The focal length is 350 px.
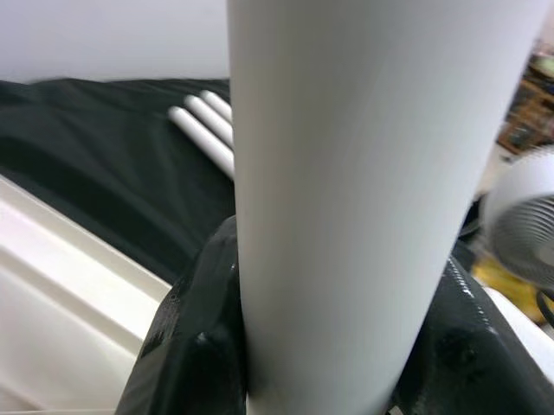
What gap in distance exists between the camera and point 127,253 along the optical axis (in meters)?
0.376

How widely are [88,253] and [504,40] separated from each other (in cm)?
38.7

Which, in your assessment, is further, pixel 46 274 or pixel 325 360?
pixel 46 274

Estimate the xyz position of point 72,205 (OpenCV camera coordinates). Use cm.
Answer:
(-23.6, -0.3, 39.6)

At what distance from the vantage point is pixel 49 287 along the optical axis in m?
0.308

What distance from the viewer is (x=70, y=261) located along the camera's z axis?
0.337 m

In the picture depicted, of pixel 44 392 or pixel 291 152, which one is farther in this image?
pixel 44 392

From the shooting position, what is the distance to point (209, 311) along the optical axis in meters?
0.057

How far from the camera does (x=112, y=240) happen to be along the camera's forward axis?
380mm

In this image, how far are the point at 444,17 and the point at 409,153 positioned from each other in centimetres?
1.7

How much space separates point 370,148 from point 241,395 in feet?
0.157

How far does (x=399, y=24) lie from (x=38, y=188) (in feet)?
1.503

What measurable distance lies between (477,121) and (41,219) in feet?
1.375

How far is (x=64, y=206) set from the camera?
390 mm

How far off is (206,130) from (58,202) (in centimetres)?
23.7

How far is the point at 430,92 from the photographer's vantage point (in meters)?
0.046

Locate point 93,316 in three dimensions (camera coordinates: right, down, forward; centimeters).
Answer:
(-16.3, 9.4, 30.6)

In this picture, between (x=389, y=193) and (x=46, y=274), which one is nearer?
(x=389, y=193)

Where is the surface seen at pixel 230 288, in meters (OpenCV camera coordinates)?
(-0.009, 0.014, 0.061)

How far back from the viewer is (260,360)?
0.061 m

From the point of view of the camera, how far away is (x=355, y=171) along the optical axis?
52mm
